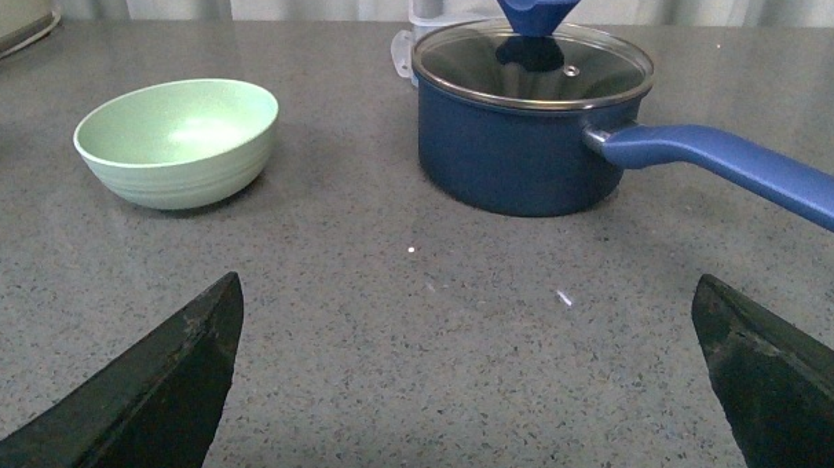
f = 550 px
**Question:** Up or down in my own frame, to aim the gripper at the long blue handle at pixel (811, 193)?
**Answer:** down

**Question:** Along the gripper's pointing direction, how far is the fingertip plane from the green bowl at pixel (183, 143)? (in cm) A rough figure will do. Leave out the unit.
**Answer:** 31

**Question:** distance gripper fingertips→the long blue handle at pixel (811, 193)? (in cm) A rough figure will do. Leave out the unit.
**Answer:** 21

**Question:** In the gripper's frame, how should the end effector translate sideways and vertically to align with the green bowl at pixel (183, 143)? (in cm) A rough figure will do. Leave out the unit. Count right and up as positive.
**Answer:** -19, -14

